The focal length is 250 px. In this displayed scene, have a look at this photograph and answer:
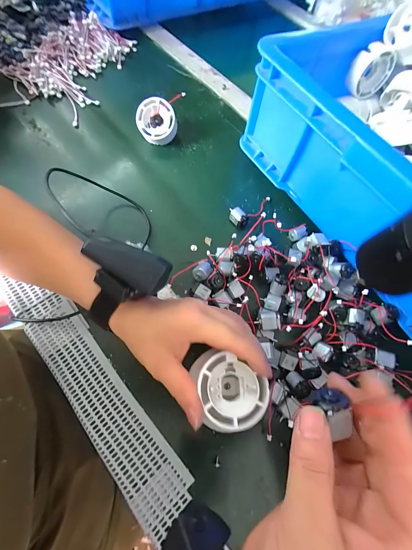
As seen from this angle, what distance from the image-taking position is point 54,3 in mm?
442

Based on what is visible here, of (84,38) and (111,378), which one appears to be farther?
(84,38)

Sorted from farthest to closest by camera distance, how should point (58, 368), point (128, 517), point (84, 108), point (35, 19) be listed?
point (35, 19) → point (84, 108) → point (128, 517) → point (58, 368)

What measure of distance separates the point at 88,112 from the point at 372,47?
0.405 meters

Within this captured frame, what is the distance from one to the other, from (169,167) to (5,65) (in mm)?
337

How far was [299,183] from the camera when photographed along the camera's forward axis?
1.023 ft

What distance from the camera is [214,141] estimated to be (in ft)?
1.257

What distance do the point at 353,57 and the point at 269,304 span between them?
33.4cm

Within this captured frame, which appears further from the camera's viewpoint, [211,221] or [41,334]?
[211,221]

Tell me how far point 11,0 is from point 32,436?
2.193 ft

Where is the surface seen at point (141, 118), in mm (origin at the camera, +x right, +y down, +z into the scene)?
(-94, -226, 359)

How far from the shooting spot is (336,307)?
275 mm

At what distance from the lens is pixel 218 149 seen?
0.377m

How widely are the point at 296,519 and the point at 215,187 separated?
1.110 feet

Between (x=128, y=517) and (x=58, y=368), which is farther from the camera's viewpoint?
(x=128, y=517)

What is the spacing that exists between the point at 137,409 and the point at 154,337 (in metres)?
0.107

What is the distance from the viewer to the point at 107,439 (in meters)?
0.239

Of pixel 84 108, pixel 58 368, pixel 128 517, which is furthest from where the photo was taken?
pixel 84 108

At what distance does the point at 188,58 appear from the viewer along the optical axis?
47.2 cm

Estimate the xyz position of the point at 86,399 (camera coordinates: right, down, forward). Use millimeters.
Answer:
(-120, 125, 250)

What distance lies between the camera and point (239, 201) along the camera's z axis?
0.350 m

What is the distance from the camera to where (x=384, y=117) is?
359mm

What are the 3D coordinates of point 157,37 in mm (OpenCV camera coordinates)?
(-94, -458, 481)
